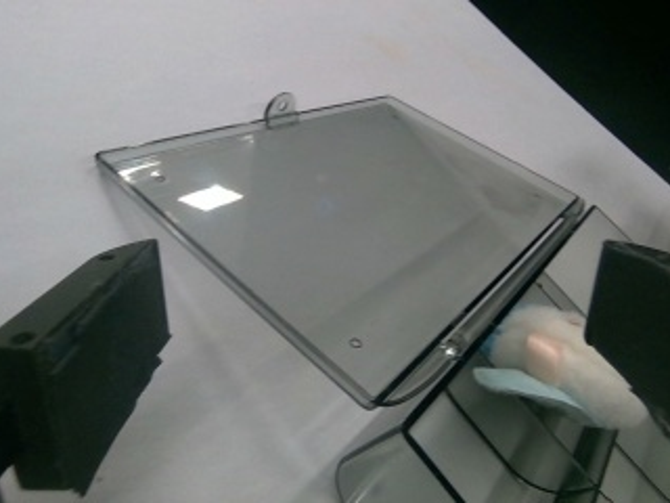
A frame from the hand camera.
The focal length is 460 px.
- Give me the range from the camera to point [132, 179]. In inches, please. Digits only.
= 6.3
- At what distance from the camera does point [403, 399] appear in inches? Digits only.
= 4.2
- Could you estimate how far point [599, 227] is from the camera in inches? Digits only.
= 8.9
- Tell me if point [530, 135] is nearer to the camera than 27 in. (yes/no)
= Yes
